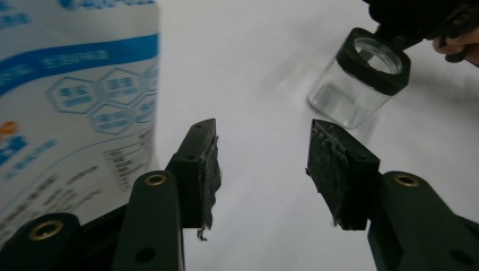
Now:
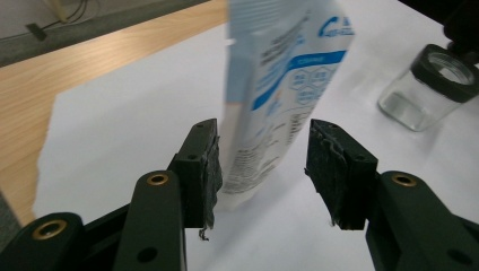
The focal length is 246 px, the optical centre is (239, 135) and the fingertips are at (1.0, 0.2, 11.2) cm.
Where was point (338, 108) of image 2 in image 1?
[266, 107]
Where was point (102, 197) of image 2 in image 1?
out of view
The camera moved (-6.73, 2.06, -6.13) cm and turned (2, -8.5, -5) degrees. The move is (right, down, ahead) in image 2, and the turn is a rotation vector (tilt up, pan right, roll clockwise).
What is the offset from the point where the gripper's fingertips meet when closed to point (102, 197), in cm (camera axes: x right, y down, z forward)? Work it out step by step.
Same point in image 1: out of view, so can't triangulate
Depth by eye ≈ 21.3 cm
Right of the camera = (x − centre x) × depth / focal length = (102 − 239) × 21.3 / 246 = -11.9 cm
Down from the camera = (y − centre y) × depth / focal length = (197 − 135) × 21.3 / 246 = 5.4 cm
Offset = (right, down, depth) − fingertips = (-11.9, 5.4, 21.3) − (1.0, 0.2, 11.2) = (-12.9, 5.2, 10.1) cm
If I closed now, would that point be between the fingertips? no
